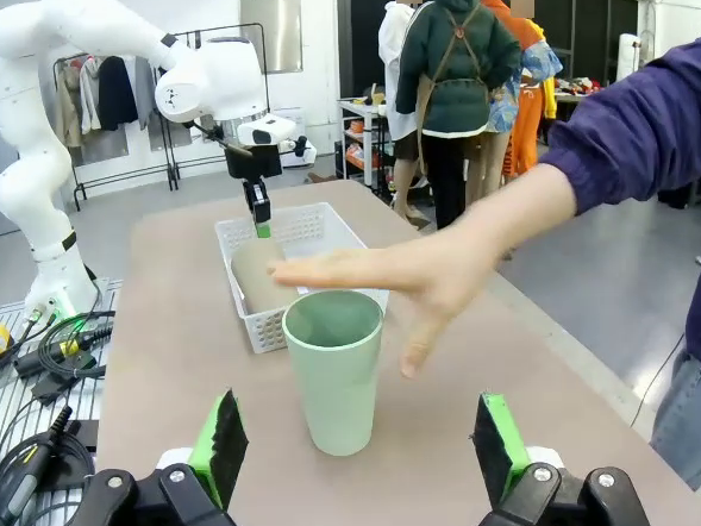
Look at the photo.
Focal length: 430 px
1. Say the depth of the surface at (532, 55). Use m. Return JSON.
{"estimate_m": 1.93}
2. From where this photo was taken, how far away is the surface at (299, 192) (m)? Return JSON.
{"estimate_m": 1.10}
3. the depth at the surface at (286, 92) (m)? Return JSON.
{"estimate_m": 4.01}
